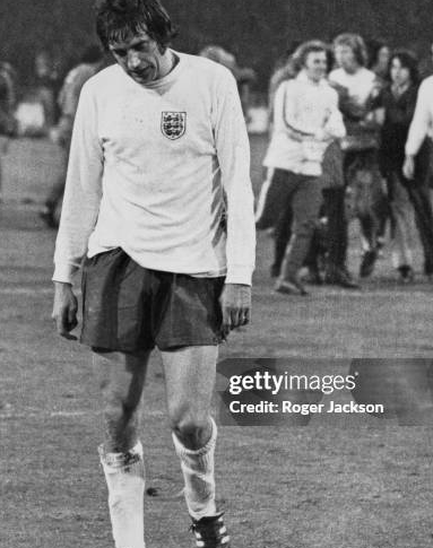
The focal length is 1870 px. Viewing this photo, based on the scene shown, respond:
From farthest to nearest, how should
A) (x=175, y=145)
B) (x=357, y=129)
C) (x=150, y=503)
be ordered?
(x=357, y=129) → (x=150, y=503) → (x=175, y=145)

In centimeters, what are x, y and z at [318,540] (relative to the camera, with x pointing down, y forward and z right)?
(89, 621, 34)

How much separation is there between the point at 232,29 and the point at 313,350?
863 inches

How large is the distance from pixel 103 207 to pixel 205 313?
43 cm

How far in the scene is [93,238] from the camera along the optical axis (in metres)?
5.44

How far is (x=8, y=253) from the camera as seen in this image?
16.0m

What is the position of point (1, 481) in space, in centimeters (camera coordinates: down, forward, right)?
(79, 709, -81)

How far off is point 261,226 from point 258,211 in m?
0.12

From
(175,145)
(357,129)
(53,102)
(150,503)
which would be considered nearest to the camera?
(175,145)

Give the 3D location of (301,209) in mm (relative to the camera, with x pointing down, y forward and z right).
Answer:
(-453, 13154, 596)

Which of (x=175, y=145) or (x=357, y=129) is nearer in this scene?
(x=175, y=145)

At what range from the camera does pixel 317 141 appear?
13.0 metres

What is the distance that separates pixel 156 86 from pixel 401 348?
5754 mm

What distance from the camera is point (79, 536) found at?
245 inches

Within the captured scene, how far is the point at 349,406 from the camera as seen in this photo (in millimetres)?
9066

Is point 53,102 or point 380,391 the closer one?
point 380,391

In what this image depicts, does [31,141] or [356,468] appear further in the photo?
[31,141]

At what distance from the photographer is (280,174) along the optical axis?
13147 millimetres

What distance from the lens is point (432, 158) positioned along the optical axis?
46.6ft

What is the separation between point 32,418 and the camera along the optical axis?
846 cm

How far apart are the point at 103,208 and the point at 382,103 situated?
9.14 m

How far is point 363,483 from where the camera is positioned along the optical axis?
23.6 feet

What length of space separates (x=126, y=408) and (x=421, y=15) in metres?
18.9
